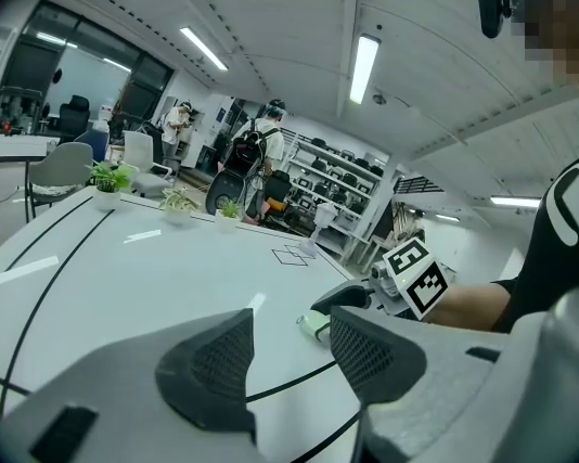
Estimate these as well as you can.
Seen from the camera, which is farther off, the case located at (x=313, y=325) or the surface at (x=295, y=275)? The surface at (x=295, y=275)
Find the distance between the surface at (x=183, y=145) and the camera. About 3.73 m
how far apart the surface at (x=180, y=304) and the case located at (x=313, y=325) About 0.19 m
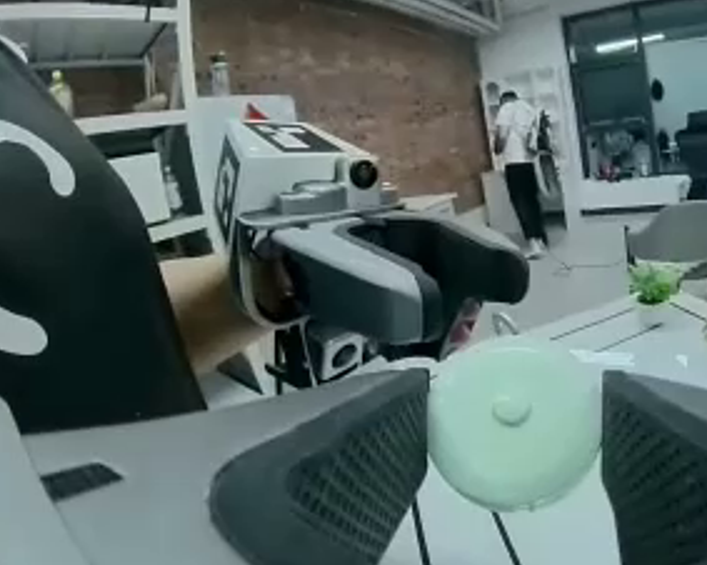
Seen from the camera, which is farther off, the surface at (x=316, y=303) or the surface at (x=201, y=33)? The surface at (x=201, y=33)
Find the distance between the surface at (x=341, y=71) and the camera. About 2.90 m
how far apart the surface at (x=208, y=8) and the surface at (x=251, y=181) About 2.72 m
